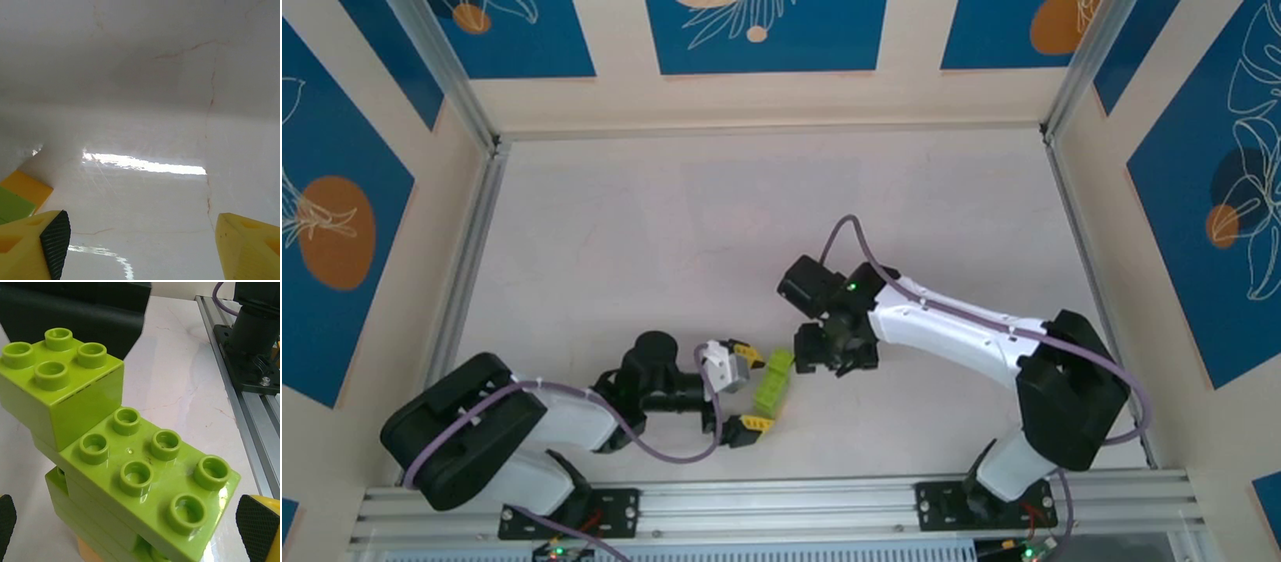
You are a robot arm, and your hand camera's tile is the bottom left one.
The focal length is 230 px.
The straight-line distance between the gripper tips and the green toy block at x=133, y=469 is 0.033 m.
